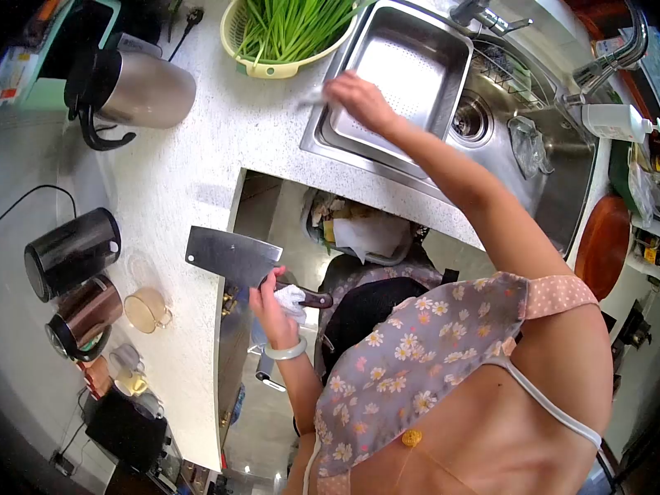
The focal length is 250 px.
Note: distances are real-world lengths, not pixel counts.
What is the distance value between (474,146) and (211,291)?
0.803m

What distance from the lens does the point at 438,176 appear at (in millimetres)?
329

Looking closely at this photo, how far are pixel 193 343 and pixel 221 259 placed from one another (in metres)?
0.329

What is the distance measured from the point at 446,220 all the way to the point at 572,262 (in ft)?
1.624

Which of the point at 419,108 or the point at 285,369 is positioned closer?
the point at 285,369

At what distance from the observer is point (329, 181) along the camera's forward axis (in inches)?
17.60

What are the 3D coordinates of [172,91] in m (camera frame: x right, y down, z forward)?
(-0.321, -0.317, 0.366)

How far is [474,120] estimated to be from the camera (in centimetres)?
65.0

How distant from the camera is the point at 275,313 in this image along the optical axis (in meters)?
0.385

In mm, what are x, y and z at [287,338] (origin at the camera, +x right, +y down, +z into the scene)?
(-71, 146, 389)

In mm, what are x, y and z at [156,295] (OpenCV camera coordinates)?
(-422, 112, 503)

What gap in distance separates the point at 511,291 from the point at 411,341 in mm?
131

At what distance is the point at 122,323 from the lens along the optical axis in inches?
21.86

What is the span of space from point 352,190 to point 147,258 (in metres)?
0.498

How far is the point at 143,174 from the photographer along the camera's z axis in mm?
431

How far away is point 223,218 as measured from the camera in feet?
1.533

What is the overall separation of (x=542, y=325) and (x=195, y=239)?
19.14 inches

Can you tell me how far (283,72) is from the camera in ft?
1.051

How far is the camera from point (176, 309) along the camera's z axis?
533 millimetres
